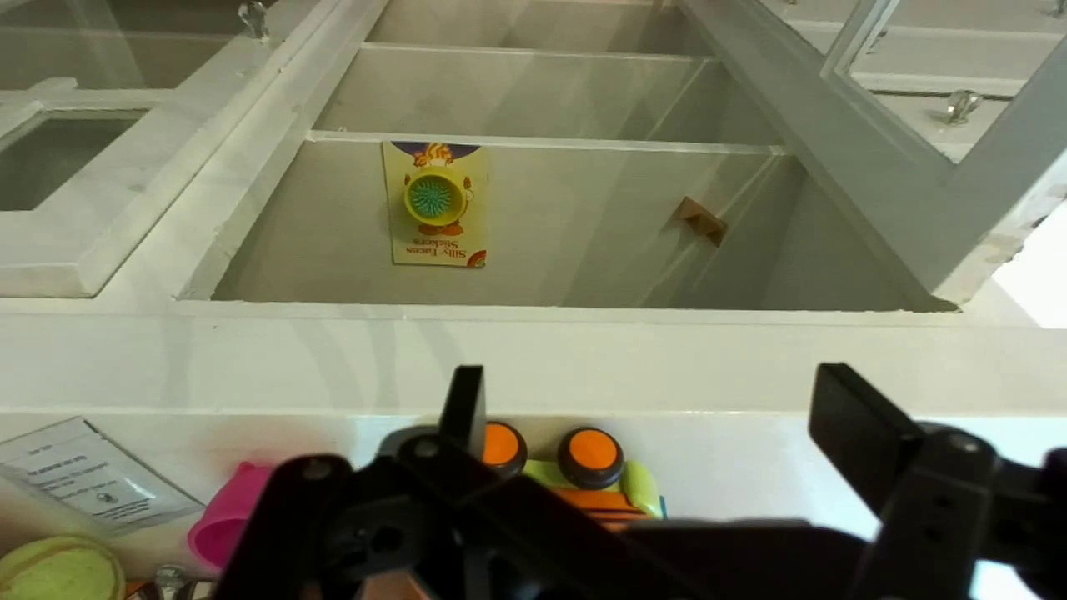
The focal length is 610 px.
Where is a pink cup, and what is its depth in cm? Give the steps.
Position in the image: (217, 540)
Edge pixels: (200, 560), (256, 467)
Span in the image = √((256 − 200)² + (560 − 467)²) = 109 px
Actual span ≈ 5.1 cm
Depth = focal length × actual span ÷ span in the image = 610 × 5.1 ÷ 109 = 28.5 cm
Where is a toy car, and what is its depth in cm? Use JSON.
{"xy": [602, 482], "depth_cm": 26.0}
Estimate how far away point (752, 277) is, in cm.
71.7
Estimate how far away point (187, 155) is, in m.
0.466
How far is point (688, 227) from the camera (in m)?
0.669
